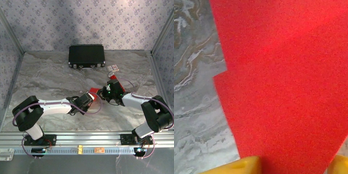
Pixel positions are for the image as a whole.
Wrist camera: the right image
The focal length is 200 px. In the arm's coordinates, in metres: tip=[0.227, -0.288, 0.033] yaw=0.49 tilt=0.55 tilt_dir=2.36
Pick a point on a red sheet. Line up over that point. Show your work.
Red sheet: pixel (314, 59)
Spot straight below the gripper: (294, 164)
Gap right in the picture ≈ 0.010 m
Gap up in the picture ≈ 0.050 m
Picture right, in the arm's axes = (cos(yaw), sin(yaw)) = (cos(0.49), sin(0.49)) = (0.882, 0.471)
Picture up, in the arm's axes = (-sin(yaw), cos(yaw)) = (-0.471, 0.882)
Move = gap right * picture right + gap up * picture up = 0.010 * (0.882, 0.471) + 0.050 * (-0.471, 0.882) = (-0.015, 0.049) m
Goal = tip + move = (0.227, -0.288) + (-0.015, 0.049) = (0.212, -0.239) m
Length of the move = sqrt((-0.015)^2 + 0.049^2) = 0.051 m
Lined up already (within 0.02 m)? 0.051 >= 0.02, so no
